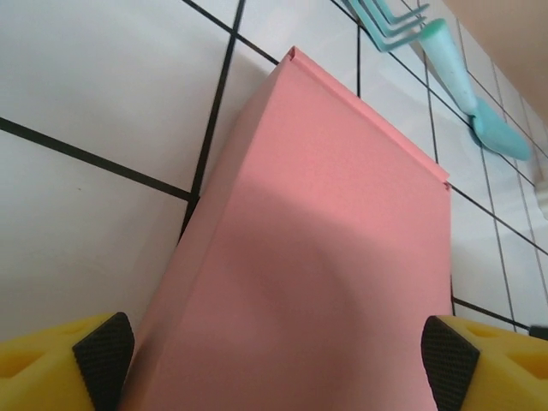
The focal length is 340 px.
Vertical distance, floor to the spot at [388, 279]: 3.6 cm
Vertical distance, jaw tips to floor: 4.2 cm
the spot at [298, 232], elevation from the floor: 3.4 cm
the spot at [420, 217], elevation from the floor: 3.8 cm
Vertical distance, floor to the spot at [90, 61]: 0.0 cm
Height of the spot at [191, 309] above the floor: 3.0 cm
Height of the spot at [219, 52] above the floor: 0.0 cm
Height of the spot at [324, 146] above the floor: 3.5 cm
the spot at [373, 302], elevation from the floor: 3.4 cm
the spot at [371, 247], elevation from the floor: 3.6 cm
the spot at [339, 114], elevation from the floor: 3.6 cm
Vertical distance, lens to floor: 12.1 cm
